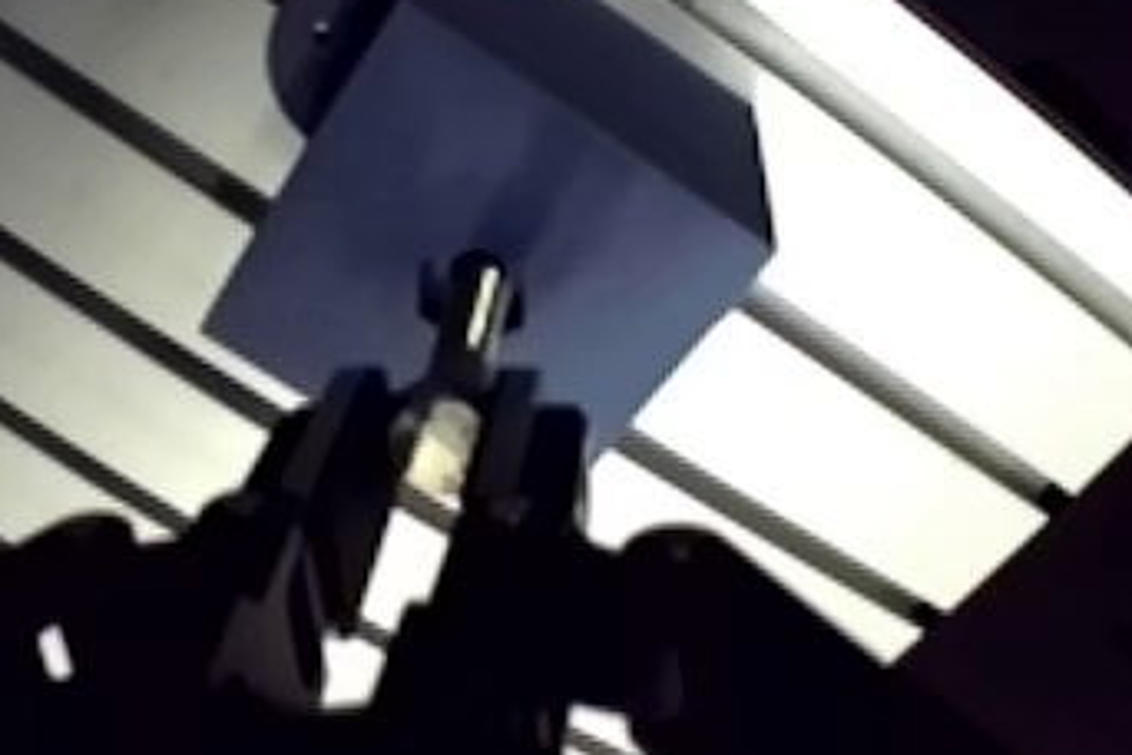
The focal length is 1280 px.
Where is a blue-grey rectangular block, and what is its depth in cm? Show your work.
Position in the image: (527, 140)
Edges: (324, 116), (691, 347)
Size in the image = √((691 - 324)² + (347 - 116)²) = 434 px
True size ≈ 7.3 cm
Distance = focal length × true size / size in the image = 1280 × 7.3 / 434 = 21.5 cm
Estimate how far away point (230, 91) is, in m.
0.271
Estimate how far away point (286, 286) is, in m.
0.214
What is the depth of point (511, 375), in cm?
17.3
